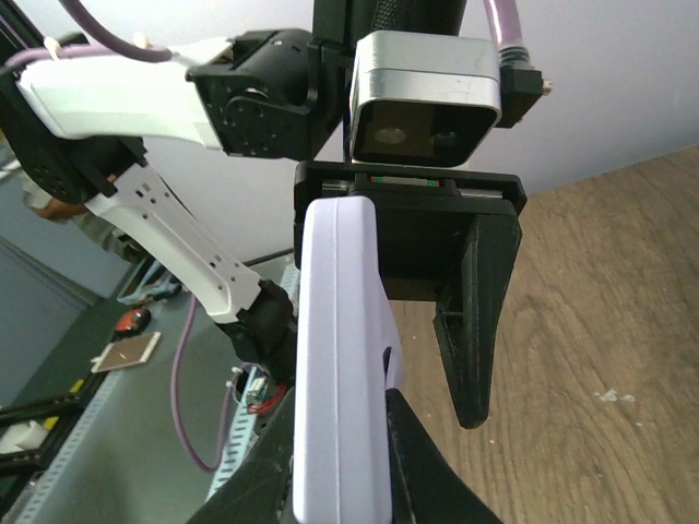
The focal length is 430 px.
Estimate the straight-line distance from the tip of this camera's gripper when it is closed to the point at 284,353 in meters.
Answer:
0.474

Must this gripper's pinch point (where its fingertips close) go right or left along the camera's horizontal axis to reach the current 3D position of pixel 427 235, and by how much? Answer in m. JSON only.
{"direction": "right", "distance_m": 0.033}

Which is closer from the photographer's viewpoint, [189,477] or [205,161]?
[189,477]

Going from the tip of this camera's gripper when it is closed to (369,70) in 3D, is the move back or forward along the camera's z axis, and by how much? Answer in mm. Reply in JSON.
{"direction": "forward", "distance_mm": 24}

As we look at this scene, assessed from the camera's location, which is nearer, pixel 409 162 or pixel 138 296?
pixel 409 162

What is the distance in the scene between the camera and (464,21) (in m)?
0.569

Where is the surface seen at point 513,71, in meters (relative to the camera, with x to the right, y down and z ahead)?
(0.052, -0.059, 0.131)

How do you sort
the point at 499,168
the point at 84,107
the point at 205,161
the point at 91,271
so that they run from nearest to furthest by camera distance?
the point at 84,107 → the point at 499,168 → the point at 205,161 → the point at 91,271

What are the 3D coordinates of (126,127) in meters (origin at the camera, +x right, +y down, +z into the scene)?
(-0.170, -0.103, 0.324)

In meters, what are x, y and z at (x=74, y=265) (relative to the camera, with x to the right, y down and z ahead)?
(-2.091, 0.030, 3.239)

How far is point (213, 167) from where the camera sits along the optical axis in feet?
2.529

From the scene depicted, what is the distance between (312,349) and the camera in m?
0.062

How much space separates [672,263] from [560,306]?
124 mm

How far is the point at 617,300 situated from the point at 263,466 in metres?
0.498

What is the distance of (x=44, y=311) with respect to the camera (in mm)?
3140

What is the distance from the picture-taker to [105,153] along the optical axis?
39.4cm

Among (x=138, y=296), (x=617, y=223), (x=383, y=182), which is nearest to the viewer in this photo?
(x=383, y=182)

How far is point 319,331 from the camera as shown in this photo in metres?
0.063

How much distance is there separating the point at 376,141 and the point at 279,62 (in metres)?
0.138

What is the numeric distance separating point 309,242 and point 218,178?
0.765 meters

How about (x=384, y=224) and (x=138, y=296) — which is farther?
(x=138, y=296)

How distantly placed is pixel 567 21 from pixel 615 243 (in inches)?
11.83

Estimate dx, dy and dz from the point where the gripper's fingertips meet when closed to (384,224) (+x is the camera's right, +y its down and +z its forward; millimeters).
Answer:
(14, -50, 84)

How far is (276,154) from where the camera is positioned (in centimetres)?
26.7

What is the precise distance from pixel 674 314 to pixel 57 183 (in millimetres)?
601

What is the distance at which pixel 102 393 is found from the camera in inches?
31.64

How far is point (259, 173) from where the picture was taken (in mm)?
767
